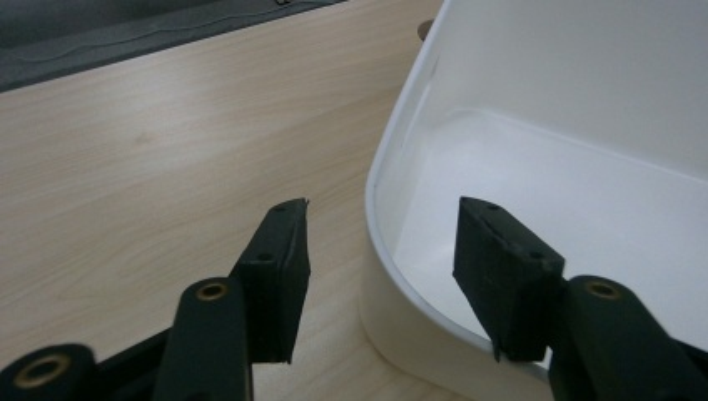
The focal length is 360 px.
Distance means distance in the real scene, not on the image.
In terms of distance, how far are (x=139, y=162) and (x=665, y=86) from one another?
0.323 metres

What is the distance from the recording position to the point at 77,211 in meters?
0.198

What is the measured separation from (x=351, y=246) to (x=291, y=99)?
123 mm

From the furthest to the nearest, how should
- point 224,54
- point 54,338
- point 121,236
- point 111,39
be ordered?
1. point 111,39
2. point 224,54
3. point 121,236
4. point 54,338

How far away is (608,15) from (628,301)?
216mm

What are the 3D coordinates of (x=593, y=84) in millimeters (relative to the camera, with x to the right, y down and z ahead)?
(154, -75, 231)

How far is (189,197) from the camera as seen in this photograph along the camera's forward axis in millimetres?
208

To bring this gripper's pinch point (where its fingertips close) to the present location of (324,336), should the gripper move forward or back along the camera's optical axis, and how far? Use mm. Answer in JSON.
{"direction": "forward", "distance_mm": 56}

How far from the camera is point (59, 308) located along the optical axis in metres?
0.170

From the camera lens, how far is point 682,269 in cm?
20.2

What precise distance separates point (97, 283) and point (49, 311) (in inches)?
0.86

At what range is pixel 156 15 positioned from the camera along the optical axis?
1.499m

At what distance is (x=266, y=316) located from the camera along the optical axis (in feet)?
0.241

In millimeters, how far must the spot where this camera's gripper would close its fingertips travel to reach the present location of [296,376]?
91

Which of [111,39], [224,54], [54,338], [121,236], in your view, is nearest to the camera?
[54,338]

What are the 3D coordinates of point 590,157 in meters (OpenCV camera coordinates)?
(0.157, -0.029, 0.239)

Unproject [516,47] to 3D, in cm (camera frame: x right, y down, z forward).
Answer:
(10.5, -9.9, 23.2)

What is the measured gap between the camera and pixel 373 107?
0.260 m

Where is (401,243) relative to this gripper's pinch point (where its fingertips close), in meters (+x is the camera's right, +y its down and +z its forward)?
(0.016, 0.016, 0.084)

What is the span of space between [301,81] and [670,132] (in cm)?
25.0

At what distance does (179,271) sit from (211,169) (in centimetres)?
6.6

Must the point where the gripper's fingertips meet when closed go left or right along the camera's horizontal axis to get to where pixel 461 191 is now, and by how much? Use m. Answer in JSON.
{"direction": "right", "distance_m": 0.055}

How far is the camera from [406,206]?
204 millimetres

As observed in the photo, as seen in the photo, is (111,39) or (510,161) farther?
(111,39)

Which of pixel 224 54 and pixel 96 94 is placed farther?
pixel 224 54

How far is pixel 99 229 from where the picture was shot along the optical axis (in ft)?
0.634

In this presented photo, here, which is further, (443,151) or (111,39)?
(111,39)
